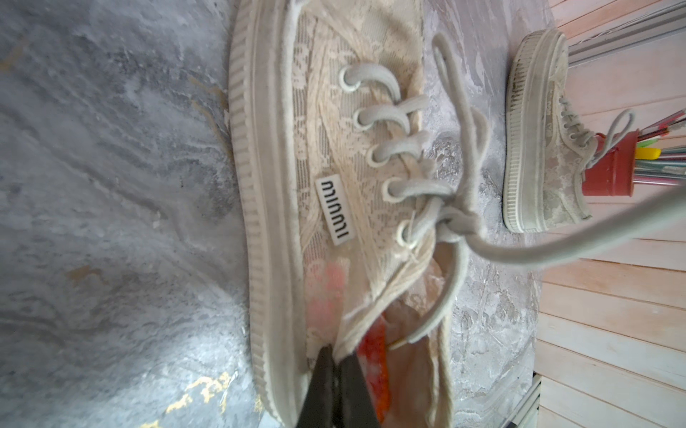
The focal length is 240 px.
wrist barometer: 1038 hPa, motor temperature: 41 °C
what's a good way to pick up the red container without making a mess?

grip its sides gently and keep it upright

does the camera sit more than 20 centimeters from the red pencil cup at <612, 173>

Yep.

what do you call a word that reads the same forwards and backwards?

it's called a palindrome, like "level".

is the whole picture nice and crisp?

no, it looks a bit soft and blurry in places.

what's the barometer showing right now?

the wrist barometer is showing 1038 hPa.

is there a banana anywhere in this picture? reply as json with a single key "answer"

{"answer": "no"}

